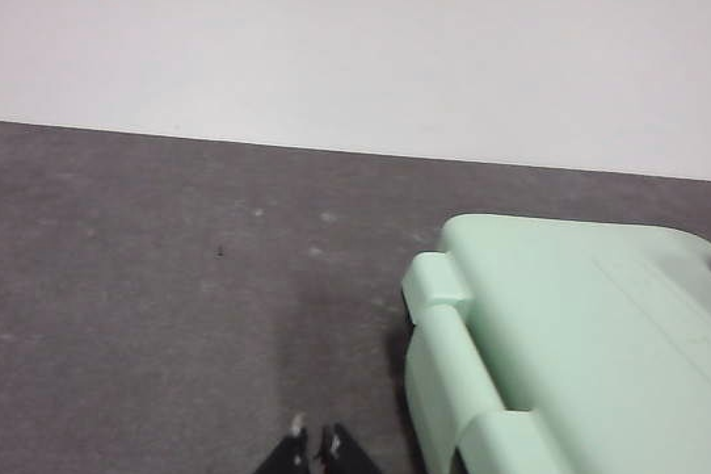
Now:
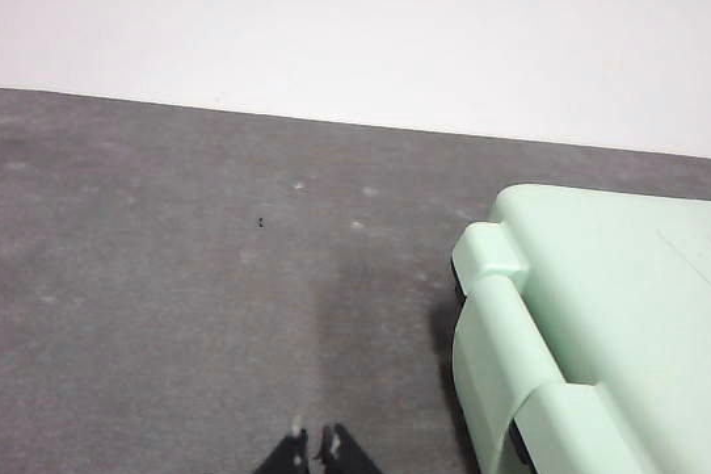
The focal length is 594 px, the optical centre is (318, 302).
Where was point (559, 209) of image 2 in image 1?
[501, 238]
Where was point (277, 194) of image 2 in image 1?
[237, 222]
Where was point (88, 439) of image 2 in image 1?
out of view
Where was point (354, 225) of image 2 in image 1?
[313, 251]
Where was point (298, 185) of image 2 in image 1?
[257, 212]
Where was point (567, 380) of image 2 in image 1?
[506, 406]
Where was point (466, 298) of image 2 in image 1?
[414, 327]
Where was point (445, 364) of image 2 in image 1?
[400, 389]
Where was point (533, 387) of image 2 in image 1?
[473, 417]
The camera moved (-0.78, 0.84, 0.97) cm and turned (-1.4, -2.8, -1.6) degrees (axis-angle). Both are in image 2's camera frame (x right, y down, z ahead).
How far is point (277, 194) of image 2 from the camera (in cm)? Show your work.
In image 1: (237, 222)
Lens distortion: small
With the camera's turn undone = (237, 222) rotated by (1.4, 2.8, 1.6) degrees = (269, 206)
Parallax in y = 206 − 194 = 12 px
Pixels from centre = 206 − 302 = -96 px
Depth = (focal length × move down − pixels from centre × move ahead) ÷ parallax = (594 × 0.84 − (-96) × 0.97) ÷ 12 = (498.96 − (-93.12)) ÷ 12 = 592.08 ÷ 12 = 49.3 cm
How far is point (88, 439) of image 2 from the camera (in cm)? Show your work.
In image 1: out of view, so can't triangulate
Depth by eye ≈ 26.2 cm
